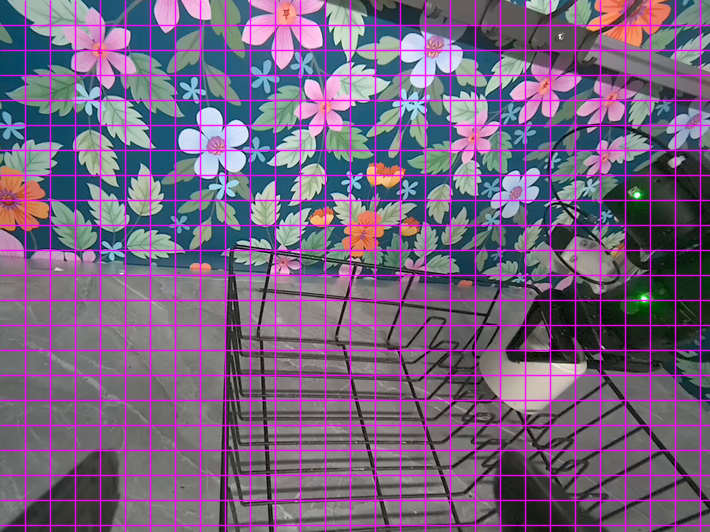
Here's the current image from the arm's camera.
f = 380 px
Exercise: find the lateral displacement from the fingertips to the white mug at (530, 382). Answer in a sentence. I'd say 24.7 cm to the right.
